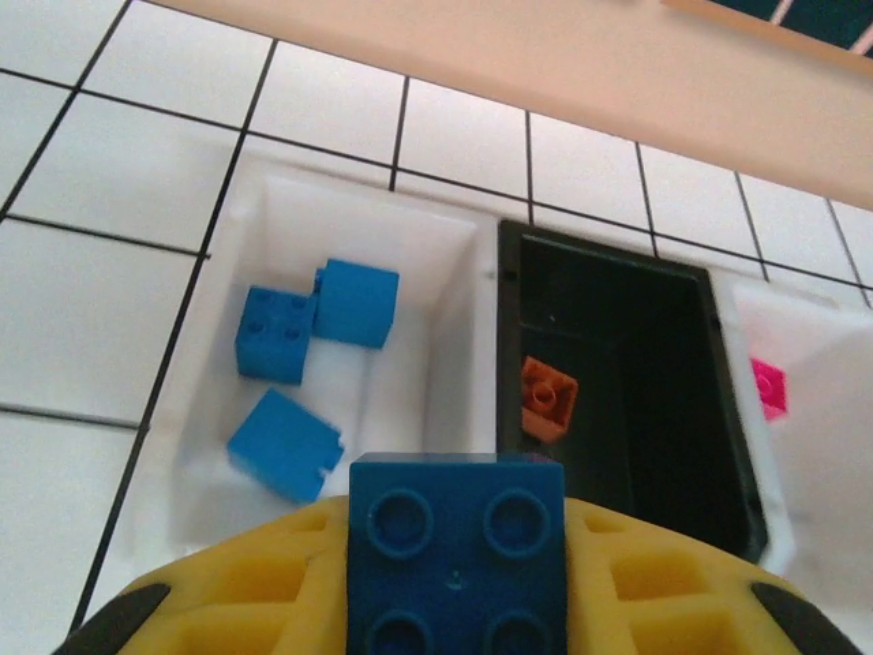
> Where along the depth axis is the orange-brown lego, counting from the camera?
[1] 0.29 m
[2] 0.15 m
1
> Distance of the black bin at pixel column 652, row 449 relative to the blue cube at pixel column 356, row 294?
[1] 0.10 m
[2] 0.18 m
2
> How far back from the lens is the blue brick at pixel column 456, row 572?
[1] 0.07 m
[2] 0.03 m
1
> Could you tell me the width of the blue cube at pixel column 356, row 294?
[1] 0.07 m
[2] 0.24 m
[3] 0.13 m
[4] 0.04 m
4
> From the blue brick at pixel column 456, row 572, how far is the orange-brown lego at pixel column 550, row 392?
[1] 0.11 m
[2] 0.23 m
2
